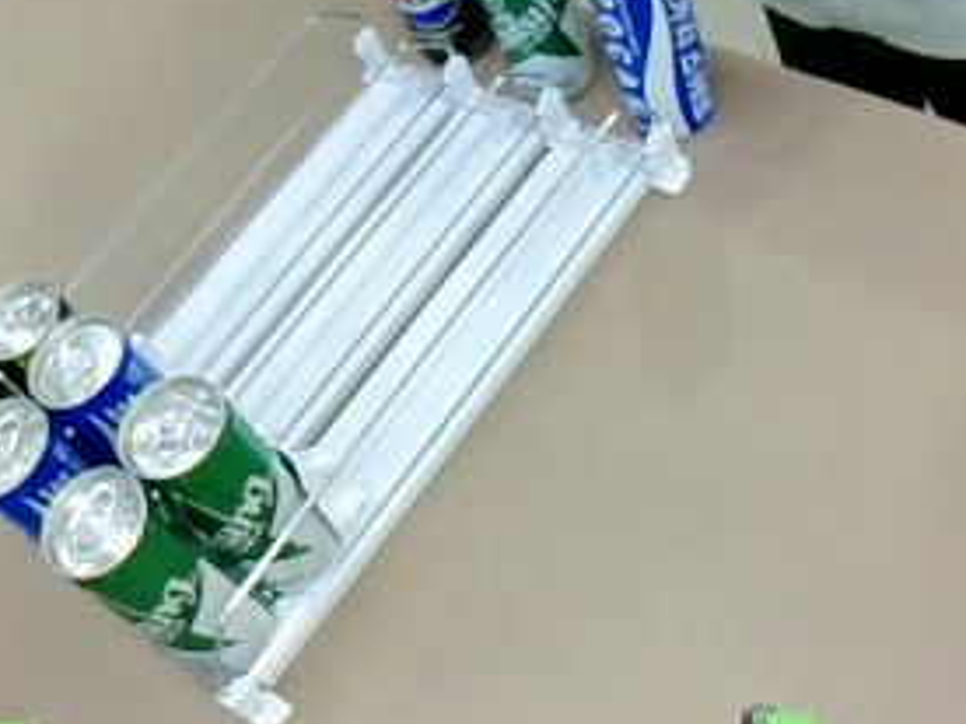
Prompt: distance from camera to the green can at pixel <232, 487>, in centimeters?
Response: Its depth is about 54.7 cm.

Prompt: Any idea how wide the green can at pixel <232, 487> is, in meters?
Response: I'd put it at 0.051 m.

